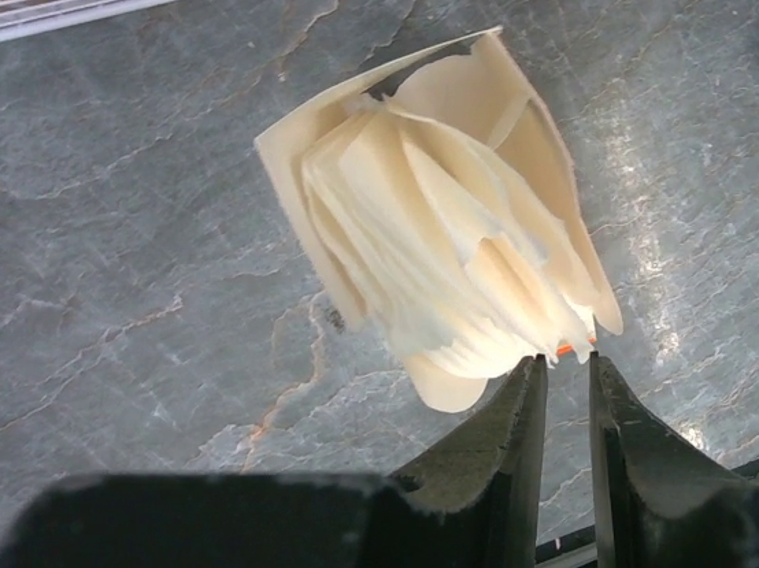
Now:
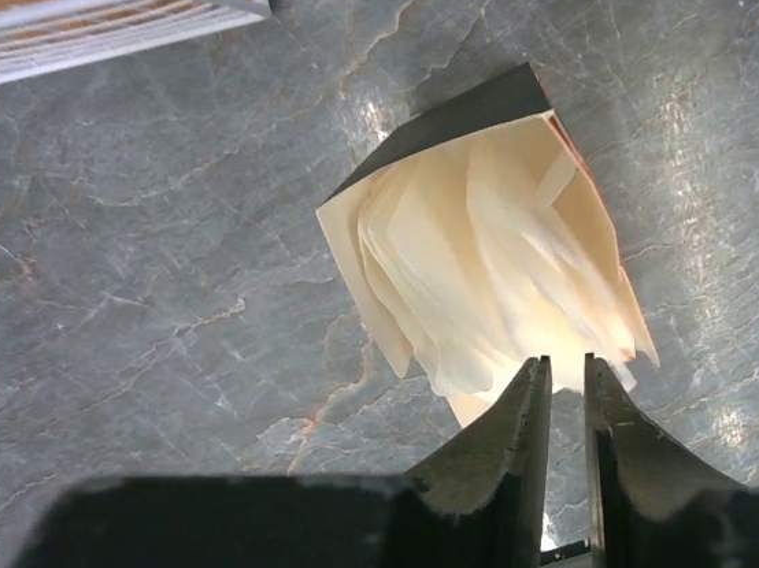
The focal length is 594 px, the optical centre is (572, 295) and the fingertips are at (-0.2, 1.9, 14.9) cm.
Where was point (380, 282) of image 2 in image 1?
[328, 229]
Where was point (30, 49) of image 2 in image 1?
out of view
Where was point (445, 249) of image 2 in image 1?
[398, 188]
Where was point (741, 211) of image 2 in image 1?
[692, 186]
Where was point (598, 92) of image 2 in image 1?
[543, 69]
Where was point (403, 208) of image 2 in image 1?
[354, 148]
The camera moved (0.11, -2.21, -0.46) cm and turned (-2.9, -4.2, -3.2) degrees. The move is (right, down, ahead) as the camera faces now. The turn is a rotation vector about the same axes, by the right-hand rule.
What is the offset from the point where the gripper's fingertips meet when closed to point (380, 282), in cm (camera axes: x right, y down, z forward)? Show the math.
In image 1: (328, 229)
Lens distortion: small
Without the rotation = (328, 229) rotated by (2.9, 4.2, 3.2) degrees = (381, 188)
Shift in y = 188 - 282 = -94 px
Pixels from centre = 188 - 295 = -107 px
Depth = (focal length * move down - pixels from centre * move ahead) / shift = (594 * (-2.21) - (-107) * (-0.46)) / (-94) = (-1312.74 - 49.22) / (-94) = -1361.96 / (-94) = 14.5 cm
Right of the camera = (x - centre x) * depth / focal length = (380 - 572) * 14.5 / 594 = -4.7 cm
Down from the camera = (y - centre y) * depth / focal length = (282 - 295) * 14.5 / 594 = -0.3 cm
From the fingertips = (right, down, depth) - fingertips = (-4.7, -0.3, 14.5) - (-0.2, 1.9, 14.9) = (-4.5, -2.2, -0.4) cm
Between the fingers? maybe
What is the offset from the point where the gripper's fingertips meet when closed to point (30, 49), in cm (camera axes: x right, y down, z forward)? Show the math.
In image 1: out of view, so can't triangulate
Estimated depth ≈ 20.4 cm
Right of the camera ≈ -18.8 cm
Down from the camera ≈ -8.5 cm
From the fingertips = (right, down, depth) - fingertips = (-18.8, -8.5, 20.4) - (-0.2, 1.9, 14.9) = (-18.6, -10.4, 5.5) cm
Between the fingers? no
